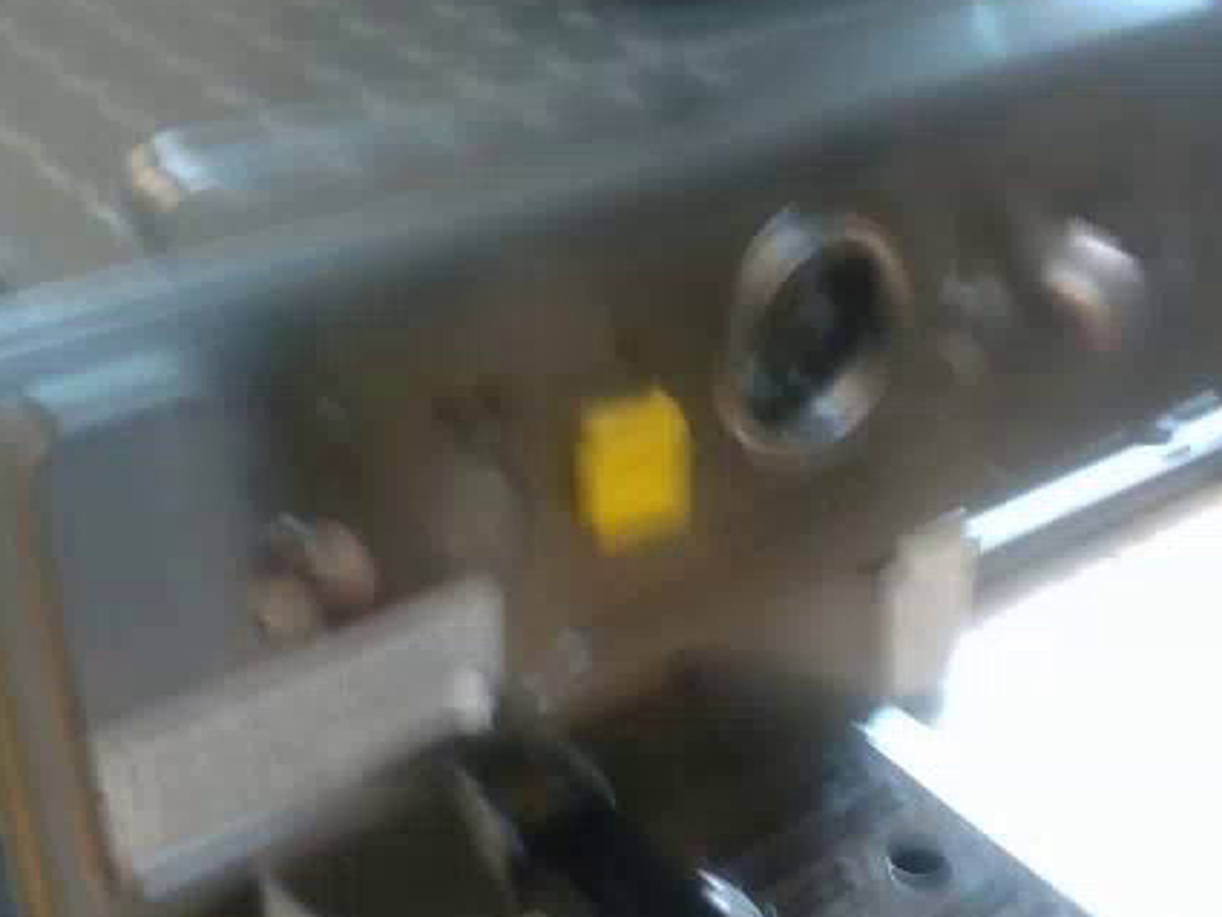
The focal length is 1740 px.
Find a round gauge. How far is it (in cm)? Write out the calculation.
Position in the image: (818, 309)
Edges: (793, 454), (836, 219)
Size in pixels = √((836 − 793)² + (454 − 219)²) = 239 px
Actual size ≈ 4.4 cm
Distance from the camera = focal length × actual size ÷ size in pixels = 1740 × 4.4 ÷ 239 = 32.0 cm
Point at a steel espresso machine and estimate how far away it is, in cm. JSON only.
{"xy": [383, 265], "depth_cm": 24.1}
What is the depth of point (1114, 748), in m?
0.65
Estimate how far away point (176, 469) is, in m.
0.23
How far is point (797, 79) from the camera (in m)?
0.29
